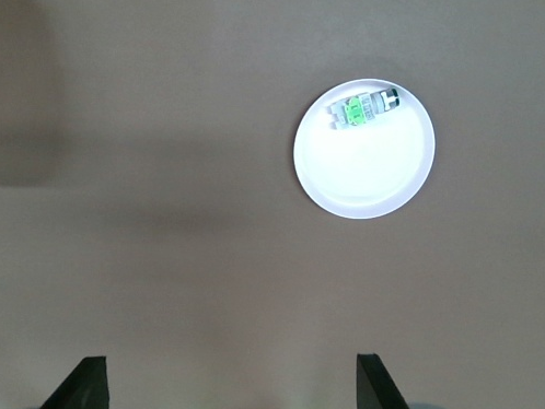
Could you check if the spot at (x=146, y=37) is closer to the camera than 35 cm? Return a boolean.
false
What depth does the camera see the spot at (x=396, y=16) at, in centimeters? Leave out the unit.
53.0
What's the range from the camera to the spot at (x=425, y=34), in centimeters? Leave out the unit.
53.6
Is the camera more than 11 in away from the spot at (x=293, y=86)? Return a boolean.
true
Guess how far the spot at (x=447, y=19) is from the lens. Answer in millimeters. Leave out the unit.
532
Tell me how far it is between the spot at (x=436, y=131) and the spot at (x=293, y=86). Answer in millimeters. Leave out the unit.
199
